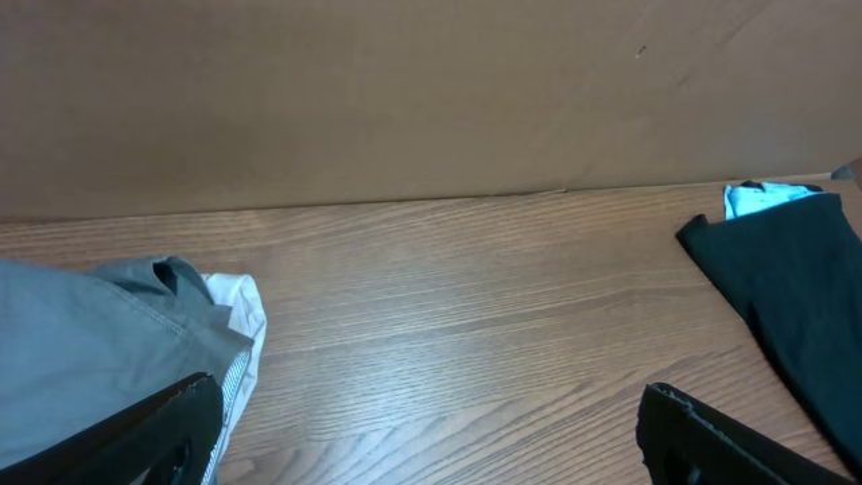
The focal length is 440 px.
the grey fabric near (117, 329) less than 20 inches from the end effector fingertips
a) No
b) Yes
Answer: b
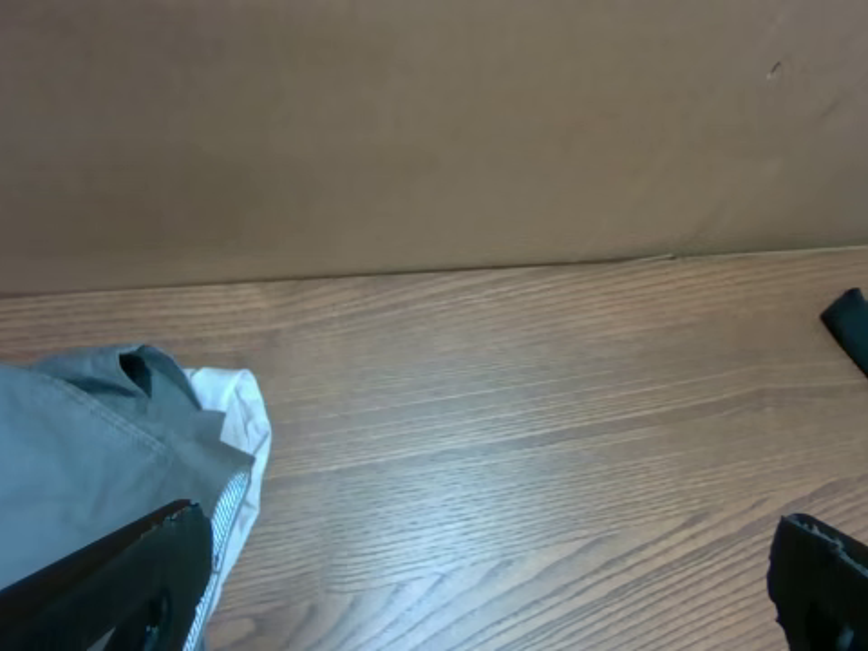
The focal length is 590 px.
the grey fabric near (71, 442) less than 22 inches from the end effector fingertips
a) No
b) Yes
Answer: b
